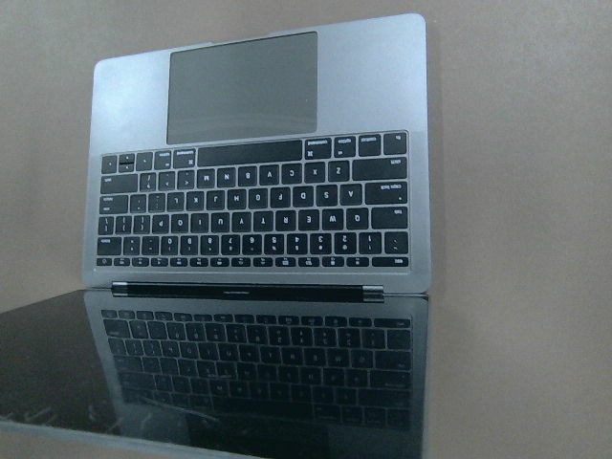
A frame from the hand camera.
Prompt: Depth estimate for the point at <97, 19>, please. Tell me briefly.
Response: I'd estimate 43.3 cm.

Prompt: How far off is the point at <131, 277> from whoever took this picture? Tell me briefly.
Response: The camera is 38.5 cm from the point at <131, 277>.

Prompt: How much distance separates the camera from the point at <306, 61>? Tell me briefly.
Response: About 35.9 cm.

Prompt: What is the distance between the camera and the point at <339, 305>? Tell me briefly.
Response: Its depth is about 31.1 cm.

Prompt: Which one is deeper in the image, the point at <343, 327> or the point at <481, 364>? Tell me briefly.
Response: The point at <481, 364> is farther.

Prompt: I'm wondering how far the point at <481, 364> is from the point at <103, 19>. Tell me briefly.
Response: That's roughly 45.5 cm.

